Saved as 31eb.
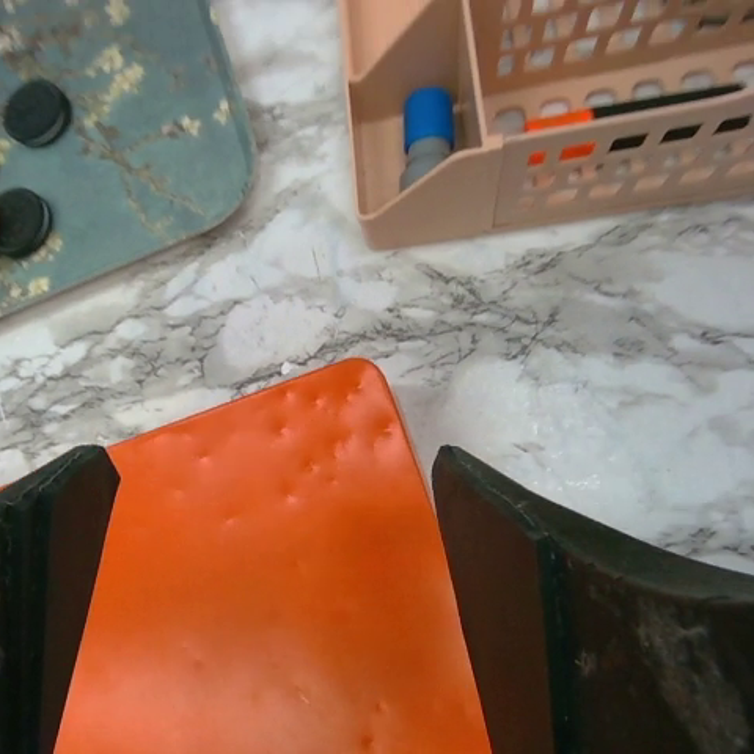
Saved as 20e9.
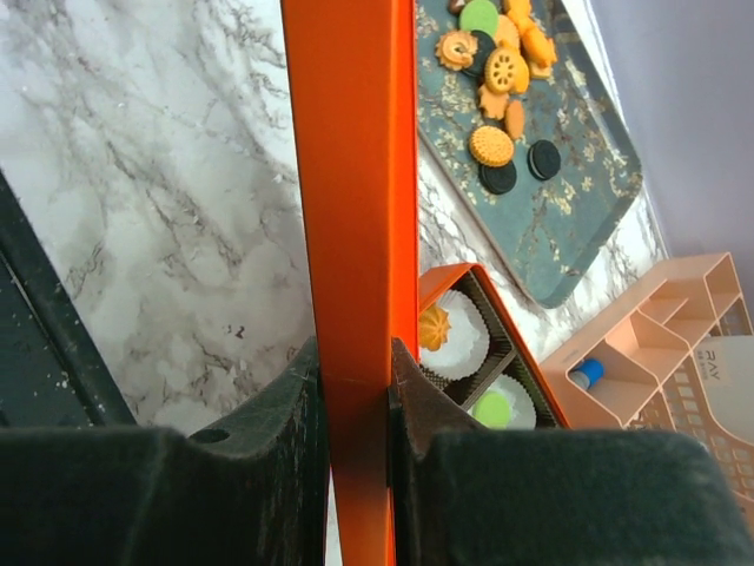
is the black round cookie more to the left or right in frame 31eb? left
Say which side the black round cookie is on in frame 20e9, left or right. right
